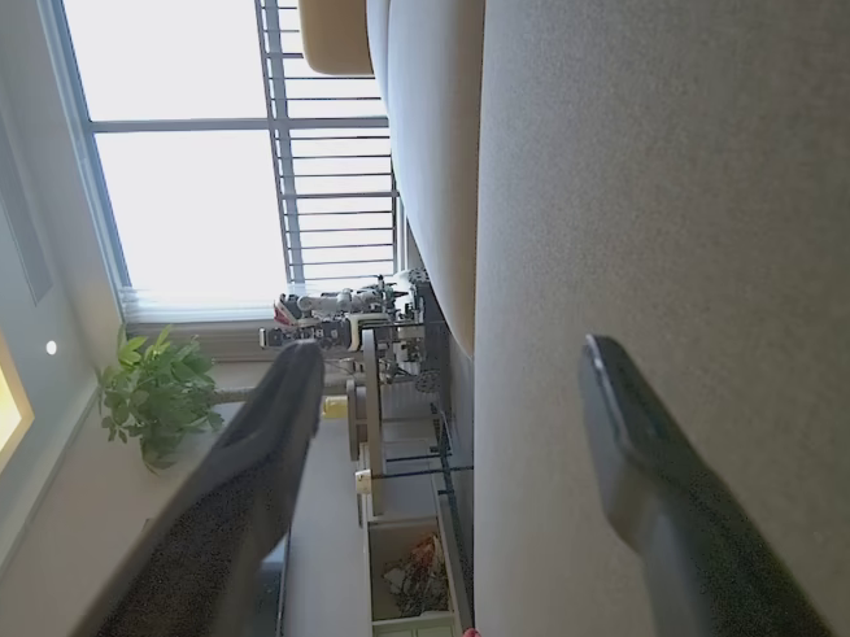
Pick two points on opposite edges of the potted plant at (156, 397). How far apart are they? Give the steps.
True span: about 55.4 cm
Opposite edges: (118, 439), (200, 352)
Span in pixels = sqrt((200 - 118)^2 + (439 - 352)^2) = 120 px
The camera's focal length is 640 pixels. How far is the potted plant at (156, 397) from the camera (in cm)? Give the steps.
Distance from the camera = focal length * true span / span in pixels = 640 * 55.4 / 120 = 295.5 cm
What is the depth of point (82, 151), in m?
3.25
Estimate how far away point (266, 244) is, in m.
3.60
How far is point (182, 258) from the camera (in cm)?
359.8
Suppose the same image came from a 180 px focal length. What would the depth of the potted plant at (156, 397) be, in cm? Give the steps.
Distance from the camera = focal length * true span / span in pixels = 180 * 55.4 / 120 = 83.1 cm
